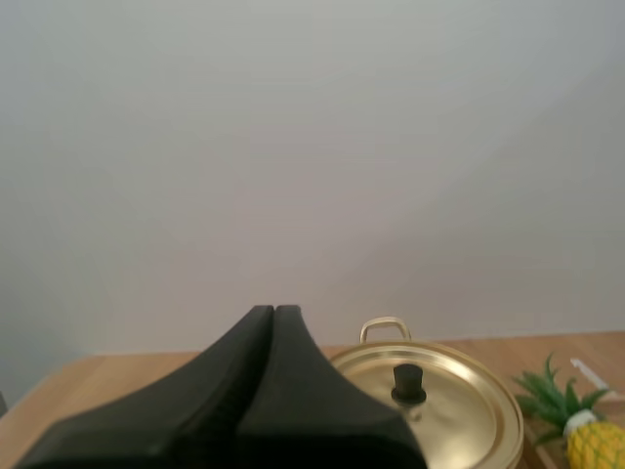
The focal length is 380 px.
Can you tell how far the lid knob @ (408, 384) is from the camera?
29.8 centimeters
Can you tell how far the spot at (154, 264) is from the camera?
49.2 centimeters
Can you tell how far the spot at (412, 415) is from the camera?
29.3 centimeters
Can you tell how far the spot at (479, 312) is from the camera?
50.8 centimeters
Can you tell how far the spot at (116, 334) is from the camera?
52.3 centimeters
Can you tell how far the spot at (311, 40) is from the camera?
41.1 centimeters
